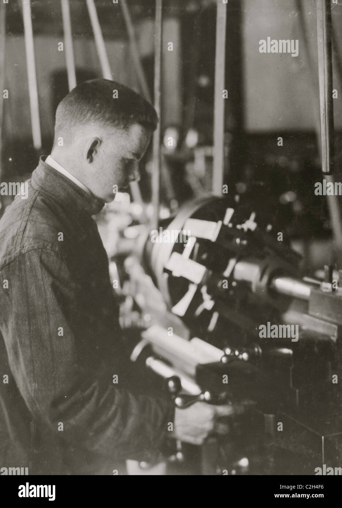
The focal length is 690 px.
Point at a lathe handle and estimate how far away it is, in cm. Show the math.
Pixel: (192, 400)
Opposite edges: (174, 402), (212, 397)
Size in pixels = sqrt((212 - 174)**2 + (402 - 397)**2) = 38 px
Actual size ~ 7.7 cm
Depth = focal length * actual size / size in pixels = 690 * 7.7 / 38 = 139.8 cm
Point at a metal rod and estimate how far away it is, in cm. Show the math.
Pixel: (172, 372)
Opposite edges: (147, 359), (200, 391)
Size in pixels = sqrt((200 - 147)**2 + (391 - 359)**2) = 62 px
Actual size ~ 13.0 cm
Depth = focal length * actual size / size in pixels = 690 * 13.0 / 62 = 144.7 cm
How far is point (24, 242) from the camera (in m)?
1.273
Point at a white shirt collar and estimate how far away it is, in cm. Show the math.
Pixel: (66, 174)
Opposite edges: (46, 157), (92, 194)
Size in pixels = sqrt((92 - 46)**2 + (194 - 157)**2) = 59 px
Actual size ~ 11.5 cm
Depth = focal length * actual size / size in pixels = 690 * 11.5 / 59 = 134.5 cm
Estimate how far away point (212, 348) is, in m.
1.425
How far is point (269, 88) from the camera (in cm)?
145.6
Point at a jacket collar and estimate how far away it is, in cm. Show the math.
Pixel: (63, 189)
Opposite edges: (34, 170), (99, 211)
Size in pixels = sqrt((99 - 34)**2 + (211 - 170)**2) = 77 px
Actual size ~ 14.7 cm
Depth = focal length * actual size / size in pixels = 690 * 14.7 / 77 = 131.7 cm
